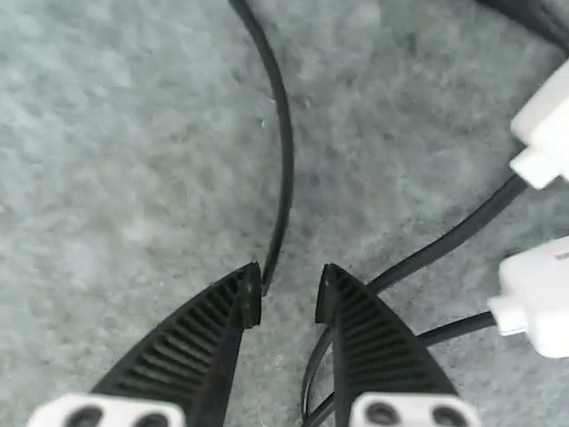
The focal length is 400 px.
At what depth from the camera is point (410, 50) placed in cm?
11.4

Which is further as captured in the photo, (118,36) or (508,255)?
(508,255)

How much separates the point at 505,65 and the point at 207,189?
3.71 inches

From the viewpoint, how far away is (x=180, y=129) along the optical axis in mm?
117

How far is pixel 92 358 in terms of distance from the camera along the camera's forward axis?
13.8 cm

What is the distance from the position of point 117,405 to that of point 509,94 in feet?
0.414

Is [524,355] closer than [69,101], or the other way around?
[69,101]

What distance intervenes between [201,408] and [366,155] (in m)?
0.081

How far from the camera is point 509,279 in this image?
0.126 metres

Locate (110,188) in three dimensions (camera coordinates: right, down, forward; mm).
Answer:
(-55, -8, 121)

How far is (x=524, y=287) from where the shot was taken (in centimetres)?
12.0

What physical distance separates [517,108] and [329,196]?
61mm

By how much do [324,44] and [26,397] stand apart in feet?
0.509

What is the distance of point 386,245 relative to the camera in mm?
131

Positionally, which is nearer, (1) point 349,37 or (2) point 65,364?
(1) point 349,37

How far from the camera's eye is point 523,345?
14.5 centimetres

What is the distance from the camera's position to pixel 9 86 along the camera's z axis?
4.38 inches

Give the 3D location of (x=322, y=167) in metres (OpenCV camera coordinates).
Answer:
(0.009, -0.014, 0.122)

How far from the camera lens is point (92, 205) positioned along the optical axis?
0.123m

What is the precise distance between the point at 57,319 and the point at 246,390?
2.70 inches

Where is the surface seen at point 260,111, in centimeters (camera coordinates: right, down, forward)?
(-1.0, -3.0, 11.7)
